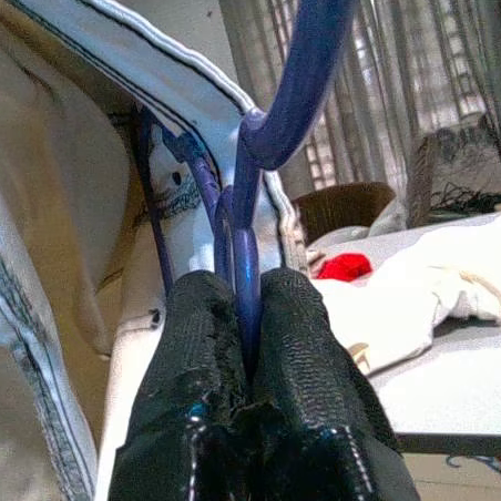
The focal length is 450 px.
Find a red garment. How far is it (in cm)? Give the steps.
Location: (349, 266)
Edges: (321, 267), (370, 267)
Size in the image = 370 − 321 = 49 px
Physical size ≈ 7.0 cm
Distance = focal length × physical size / size in the image = 450 × 7.0 / 49 = 64.3 cm
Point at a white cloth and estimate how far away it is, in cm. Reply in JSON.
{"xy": [497, 272], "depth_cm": 38.7}
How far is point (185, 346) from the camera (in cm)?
6.6
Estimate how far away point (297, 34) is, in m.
0.056
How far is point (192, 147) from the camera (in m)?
0.123
